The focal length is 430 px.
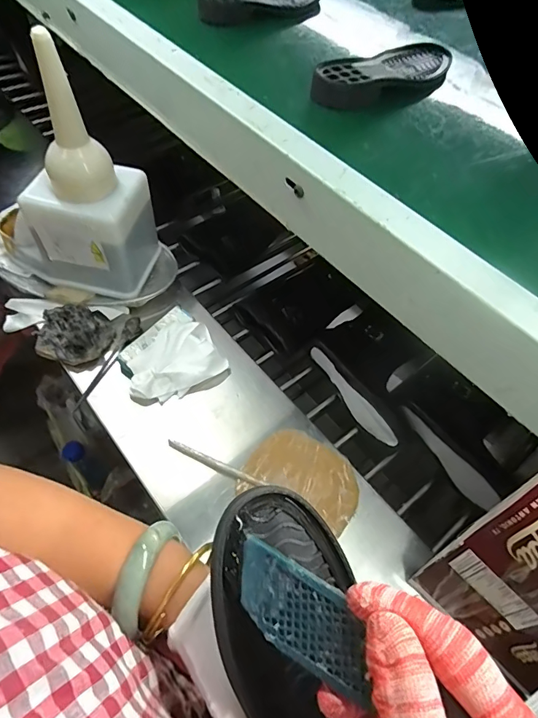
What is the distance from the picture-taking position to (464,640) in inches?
6.42

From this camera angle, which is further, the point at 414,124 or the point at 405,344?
the point at 405,344

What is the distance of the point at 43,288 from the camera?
2.371ft

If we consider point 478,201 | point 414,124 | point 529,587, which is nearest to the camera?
point 529,587

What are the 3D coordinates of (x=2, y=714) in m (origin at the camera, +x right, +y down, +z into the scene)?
(-0.101, 0.134, 0.161)

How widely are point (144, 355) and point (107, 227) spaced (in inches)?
7.52

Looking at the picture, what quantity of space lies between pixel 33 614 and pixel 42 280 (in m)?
0.645

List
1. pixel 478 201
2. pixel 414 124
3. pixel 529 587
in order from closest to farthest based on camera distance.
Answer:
pixel 529 587, pixel 478 201, pixel 414 124

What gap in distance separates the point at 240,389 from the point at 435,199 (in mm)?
381

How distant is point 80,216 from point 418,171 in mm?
449

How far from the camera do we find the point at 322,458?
0.598m

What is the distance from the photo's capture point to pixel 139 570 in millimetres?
259

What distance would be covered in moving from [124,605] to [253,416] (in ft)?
1.334

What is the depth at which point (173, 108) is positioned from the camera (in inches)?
29.75

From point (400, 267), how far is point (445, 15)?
2.058 feet

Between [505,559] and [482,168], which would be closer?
[505,559]

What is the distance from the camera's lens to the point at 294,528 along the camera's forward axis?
0.245 metres

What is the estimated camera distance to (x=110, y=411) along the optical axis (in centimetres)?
62.2

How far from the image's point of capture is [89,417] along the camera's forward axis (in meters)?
1.040

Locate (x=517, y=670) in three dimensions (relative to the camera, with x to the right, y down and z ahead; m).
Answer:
(0.255, 0.320, 0.438)

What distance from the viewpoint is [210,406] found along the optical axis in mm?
643

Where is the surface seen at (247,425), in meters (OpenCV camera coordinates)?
(-0.032, 0.100, 0.642)

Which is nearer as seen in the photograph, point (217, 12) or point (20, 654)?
point (20, 654)
